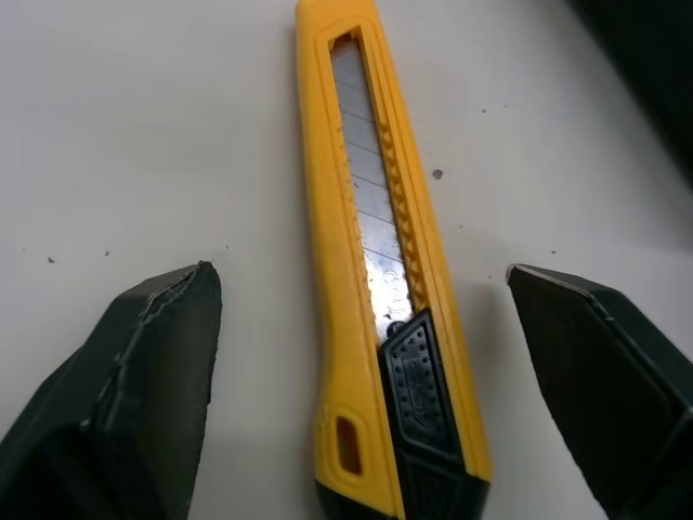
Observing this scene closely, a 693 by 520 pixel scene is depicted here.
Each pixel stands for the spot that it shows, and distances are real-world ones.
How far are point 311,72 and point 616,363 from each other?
95mm

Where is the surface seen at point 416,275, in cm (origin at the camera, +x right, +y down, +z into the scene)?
(1.5, 0.3, 9.2)

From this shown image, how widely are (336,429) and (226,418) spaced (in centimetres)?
2.4

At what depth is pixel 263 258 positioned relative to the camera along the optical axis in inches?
3.94

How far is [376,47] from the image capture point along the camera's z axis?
115mm

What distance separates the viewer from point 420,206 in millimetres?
97

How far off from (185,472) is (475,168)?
96mm

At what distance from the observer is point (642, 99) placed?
137 millimetres

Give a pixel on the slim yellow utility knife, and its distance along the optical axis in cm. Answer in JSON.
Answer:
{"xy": [380, 271], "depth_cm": 9.3}

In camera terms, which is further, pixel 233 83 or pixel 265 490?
pixel 233 83

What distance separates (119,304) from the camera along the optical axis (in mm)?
67

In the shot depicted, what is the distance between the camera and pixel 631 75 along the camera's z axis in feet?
0.46

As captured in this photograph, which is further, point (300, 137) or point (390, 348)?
point (300, 137)

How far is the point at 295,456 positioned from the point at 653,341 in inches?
2.56

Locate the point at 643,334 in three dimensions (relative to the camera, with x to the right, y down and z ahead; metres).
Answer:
(0.044, 0.011, 0.063)

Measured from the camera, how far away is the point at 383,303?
9.0 centimetres

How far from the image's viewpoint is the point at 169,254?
3.98 inches

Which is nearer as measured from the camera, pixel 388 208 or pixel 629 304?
pixel 629 304
